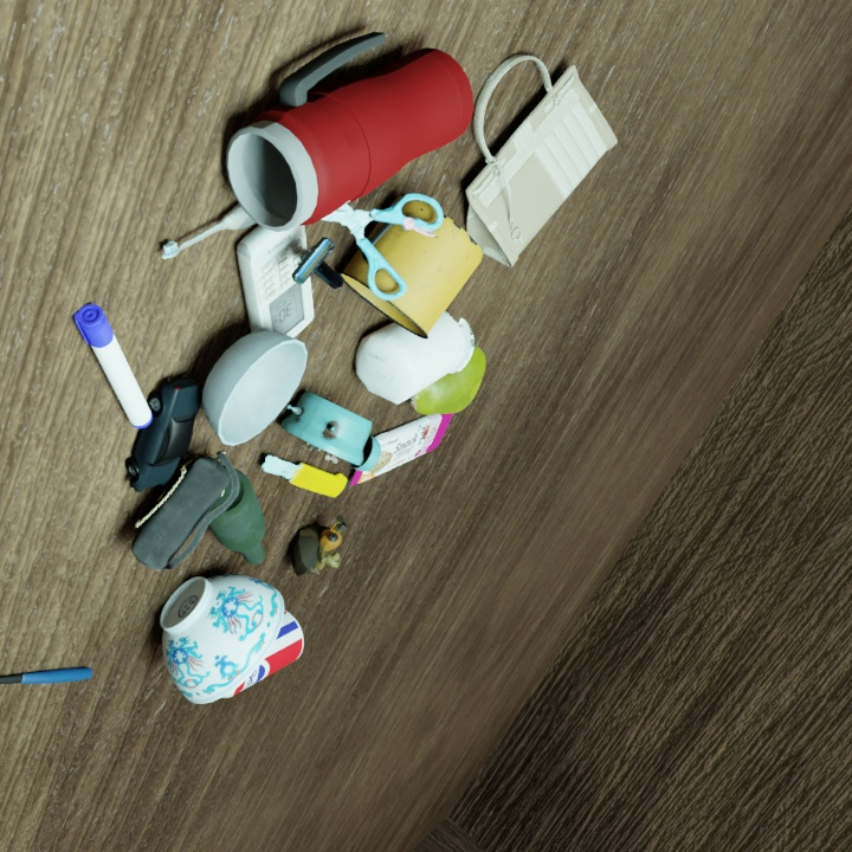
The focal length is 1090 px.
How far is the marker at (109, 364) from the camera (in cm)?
81.9
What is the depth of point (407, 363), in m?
1.098
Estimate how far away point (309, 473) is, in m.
1.170
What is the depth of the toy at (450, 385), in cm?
127.3
